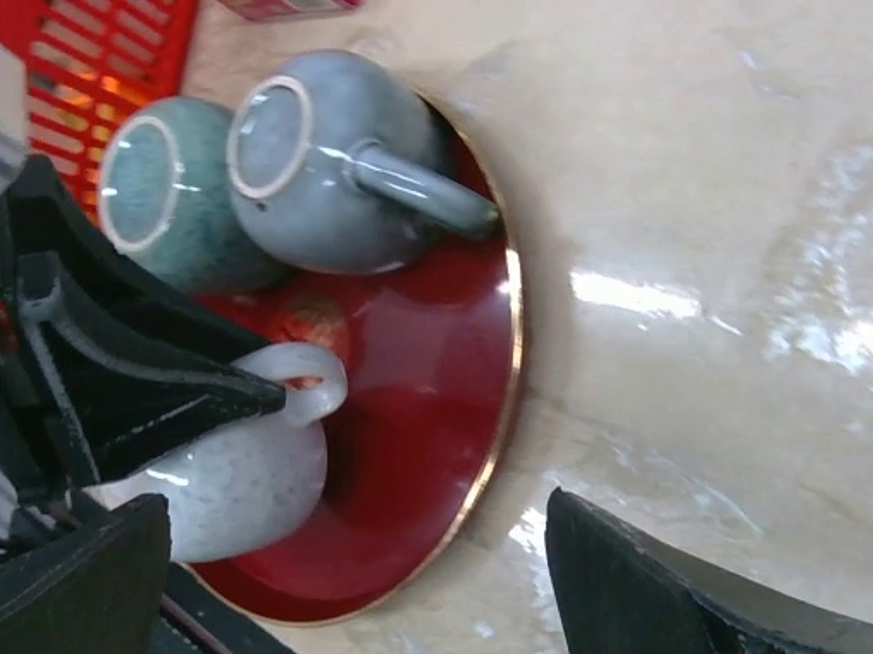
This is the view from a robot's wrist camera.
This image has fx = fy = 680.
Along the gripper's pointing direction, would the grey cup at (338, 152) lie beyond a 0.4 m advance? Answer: no
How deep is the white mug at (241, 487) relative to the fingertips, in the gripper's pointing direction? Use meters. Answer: approximately 0.077 m
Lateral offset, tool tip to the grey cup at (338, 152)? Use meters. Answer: left 0.008 m
